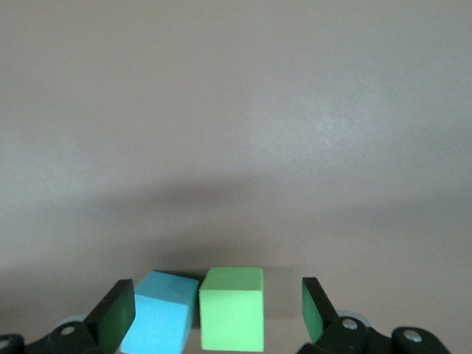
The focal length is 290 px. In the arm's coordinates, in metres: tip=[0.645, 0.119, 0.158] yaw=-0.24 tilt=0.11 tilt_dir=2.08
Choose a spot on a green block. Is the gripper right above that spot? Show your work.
Green block: at (231, 290)
Going straight down, the gripper lands at: (237, 225)
Gap right in the image ≈ -0.002 m
Gap up in the image ≈ -0.051 m
Image right, in the arm's axes = (cos(yaw), sin(yaw)) = (cos(-0.24), sin(-0.24)) = (0.971, -0.238)
Image up, in the arm's axes = (-sin(yaw), cos(yaw)) = (0.238, 0.971)
Move = gap right × image right + gap up × image up = -0.002 × (0.971, -0.238) + (-0.051) × (0.238, 0.971) = (-0.014, -0.049) m
Goal = tip + move = (0.645, 0.119) + (-0.014, -0.049) = (0.631, 0.070) m
Length of the move = √((-0.014)² + (-0.049)²) = 0.051 m
Lined up (within 0.02 m)? 0.051 ≥ 0.02, so no
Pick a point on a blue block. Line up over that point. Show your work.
Blue block: at (164, 296)
Going straight down, the gripper lands at: (237, 225)
Gap right in the image ≈ -0.069 m
Gap up in the image ≈ -0.062 m
Image right, in the arm's axes = (cos(yaw), sin(yaw)) = (cos(-0.24), sin(-0.24)) = (0.971, -0.238)
Image up, in the arm's axes = (-sin(yaw), cos(yaw)) = (0.238, 0.971)
Move = gap right × image right + gap up × image up = -0.069 × (0.971, -0.238) + (-0.062) × (0.238, 0.971) = (-0.082, -0.044) m
Goal = tip + move = (0.645, 0.119) + (-0.082, -0.044) = (0.563, 0.075) m
Length of the move = √((-0.082)² + (-0.044)²) = 0.093 m
Lined up to begin with (within 0.02 m)? 0.093 ≥ 0.02, so no
